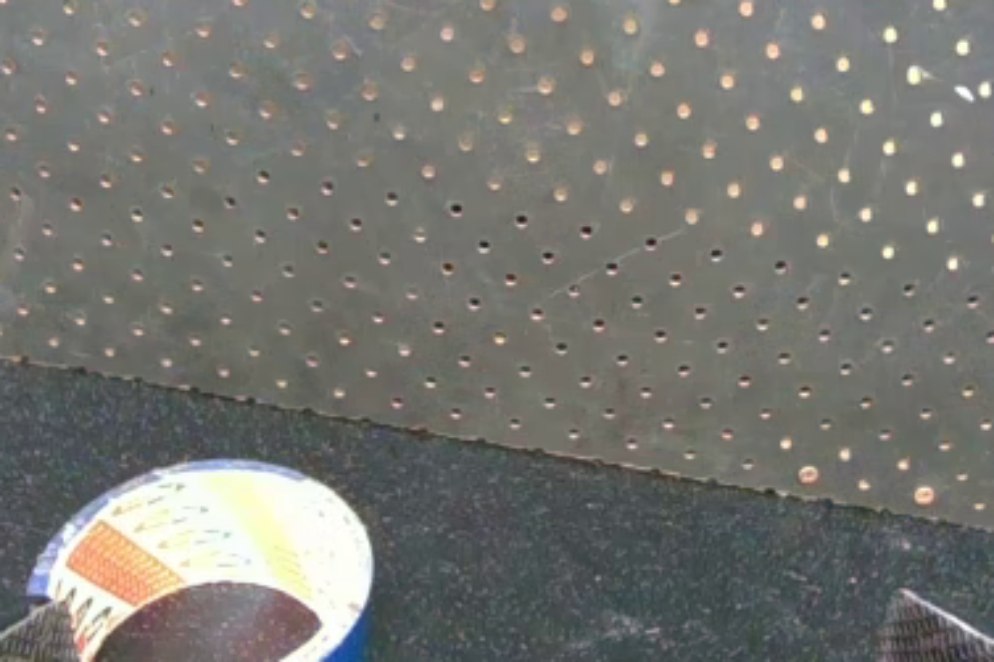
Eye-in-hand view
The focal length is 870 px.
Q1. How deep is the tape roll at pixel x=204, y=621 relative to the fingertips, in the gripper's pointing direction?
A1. 0.129 m.

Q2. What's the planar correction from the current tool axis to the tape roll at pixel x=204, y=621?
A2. Left 0.093 m, down 0.139 m.

